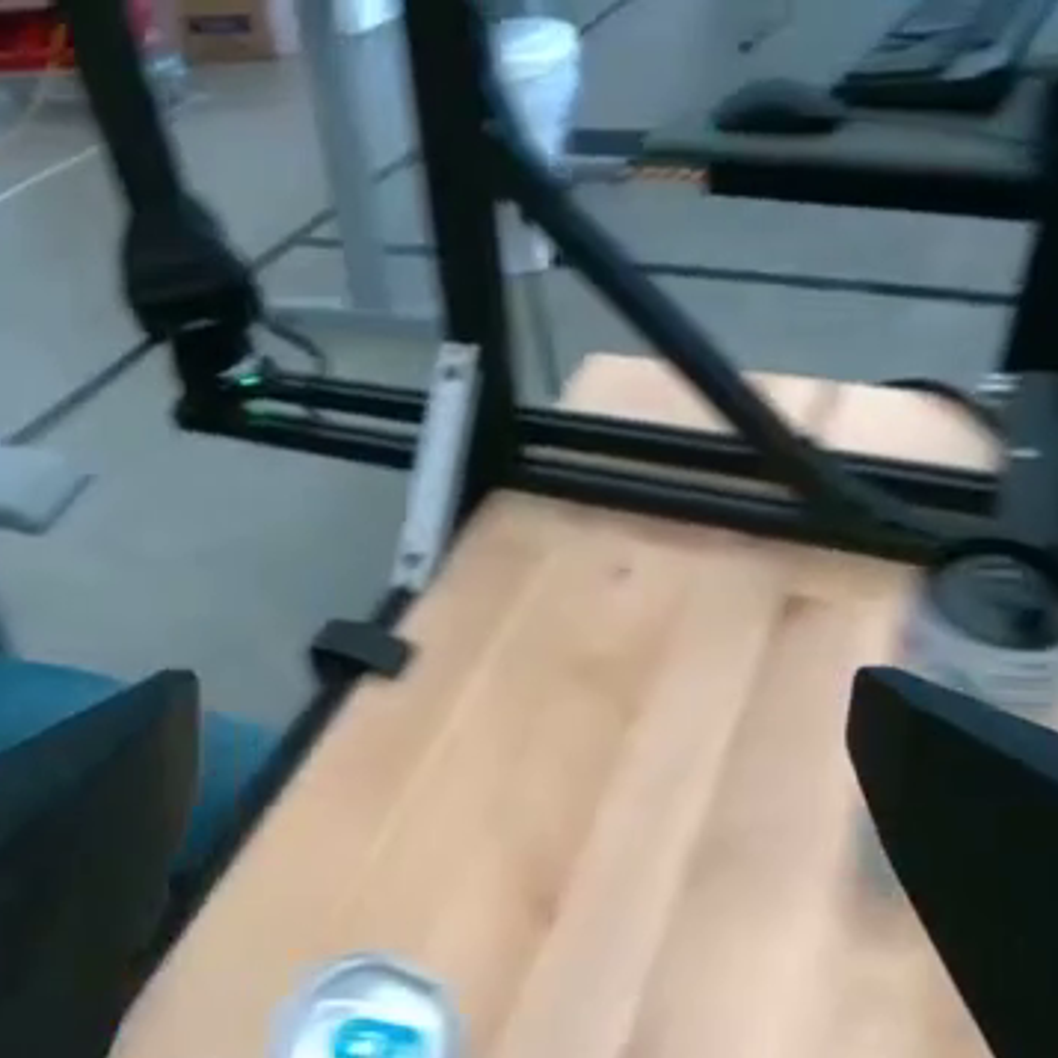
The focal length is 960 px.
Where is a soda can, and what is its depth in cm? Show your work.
Location: (371, 1012)
Opposite edges: (285, 1010), (451, 1010)
Size in the image = 451 - 285 = 166 px
Physical size ≈ 4.5 cm
Distance = focal length · physical size / size in the image = 960 · 4.5 / 166 = 26.0 cm
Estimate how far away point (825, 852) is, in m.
0.417
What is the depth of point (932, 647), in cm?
31.3
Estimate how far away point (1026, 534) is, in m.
0.512
